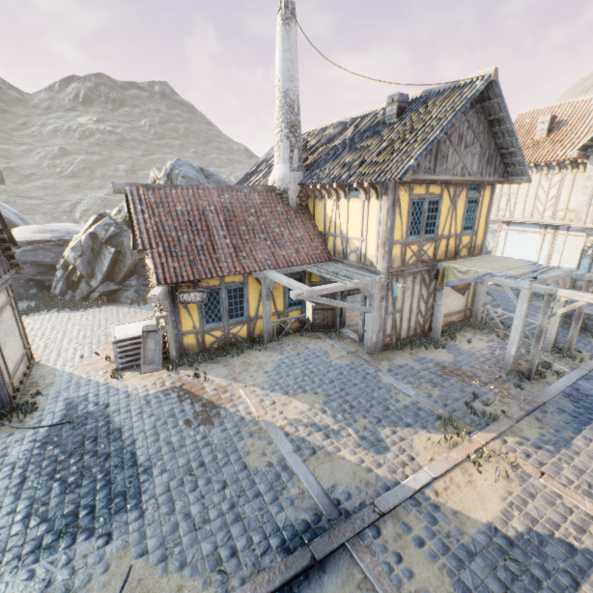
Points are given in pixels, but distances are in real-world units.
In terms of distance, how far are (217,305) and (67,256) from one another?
38.1ft

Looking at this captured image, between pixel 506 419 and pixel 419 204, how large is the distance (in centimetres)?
673

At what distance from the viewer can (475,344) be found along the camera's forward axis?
11808mm

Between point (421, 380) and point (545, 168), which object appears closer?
point (421, 380)

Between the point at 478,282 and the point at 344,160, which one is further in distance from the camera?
the point at 478,282

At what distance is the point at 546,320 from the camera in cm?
885

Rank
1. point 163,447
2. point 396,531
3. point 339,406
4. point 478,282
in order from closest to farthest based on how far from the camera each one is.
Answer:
1. point 396,531
2. point 163,447
3. point 339,406
4. point 478,282

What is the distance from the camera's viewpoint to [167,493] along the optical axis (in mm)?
6029

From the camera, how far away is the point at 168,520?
5.53 meters

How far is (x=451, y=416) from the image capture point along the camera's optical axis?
781cm

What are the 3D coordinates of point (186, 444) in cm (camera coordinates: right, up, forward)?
(-253, -343, 718)

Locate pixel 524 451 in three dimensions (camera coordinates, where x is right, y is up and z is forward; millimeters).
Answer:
(5113, -3468, 6918)

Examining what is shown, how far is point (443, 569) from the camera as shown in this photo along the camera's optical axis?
478cm

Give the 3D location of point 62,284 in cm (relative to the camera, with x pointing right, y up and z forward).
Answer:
(-1268, 65, 1678)

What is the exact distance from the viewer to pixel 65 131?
2788 inches

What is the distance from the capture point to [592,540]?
5.15m

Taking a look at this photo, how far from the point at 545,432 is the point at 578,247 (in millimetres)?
12701

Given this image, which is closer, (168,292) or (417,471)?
(417,471)

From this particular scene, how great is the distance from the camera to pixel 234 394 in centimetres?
895

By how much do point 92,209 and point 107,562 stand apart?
51.8 m

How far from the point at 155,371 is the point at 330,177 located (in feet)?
29.4

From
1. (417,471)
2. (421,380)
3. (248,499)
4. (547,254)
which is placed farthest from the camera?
(547,254)

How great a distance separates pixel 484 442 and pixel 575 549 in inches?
86.7
